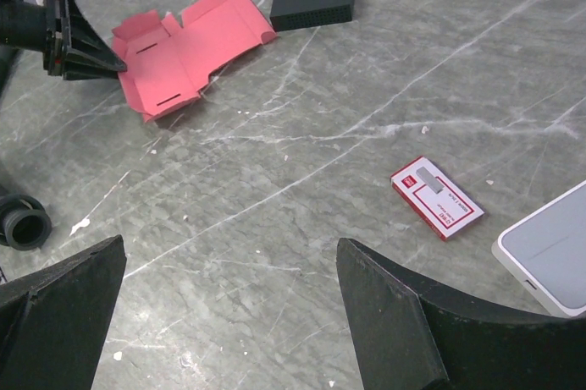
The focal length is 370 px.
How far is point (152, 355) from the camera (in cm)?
36.7
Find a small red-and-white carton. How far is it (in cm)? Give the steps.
Location: (448, 211)
Edge pixels: (407, 166), (464, 227)
Size in the image = √((464 - 407)² + (227 - 166)²) = 83 px
True size ≈ 7.1 cm
Distance = focal length × true size / size in the image = 370 × 7.1 / 83 = 31.7 cm
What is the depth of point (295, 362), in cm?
31.9
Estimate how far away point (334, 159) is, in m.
0.382
